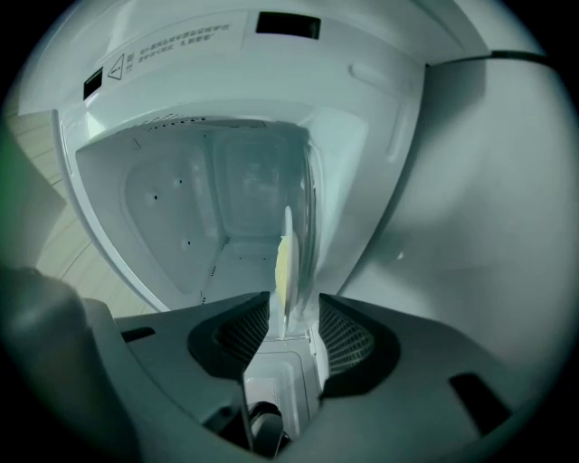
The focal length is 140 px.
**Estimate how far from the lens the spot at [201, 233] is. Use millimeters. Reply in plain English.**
From the viewpoint of this photo, the spot at [201, 233] is 269 mm away.

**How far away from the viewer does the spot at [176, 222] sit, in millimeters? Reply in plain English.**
Looking through the camera, the spot at [176, 222] is about 192 mm away.

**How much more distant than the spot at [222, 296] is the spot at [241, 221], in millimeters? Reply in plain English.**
The additional distance from the camera to the spot at [241, 221], beyond the spot at [222, 296], is 113 mm.

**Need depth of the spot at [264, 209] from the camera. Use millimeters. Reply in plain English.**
The depth of the spot at [264, 209] is 343 mm.

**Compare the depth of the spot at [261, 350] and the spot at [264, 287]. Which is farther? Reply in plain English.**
Depth comparison of the spot at [261, 350] and the spot at [264, 287]: the farther is the spot at [264, 287].

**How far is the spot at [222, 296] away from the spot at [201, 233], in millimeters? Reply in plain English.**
In the real scene, the spot at [222, 296] and the spot at [201, 233] are separated by 140 mm, point to point.

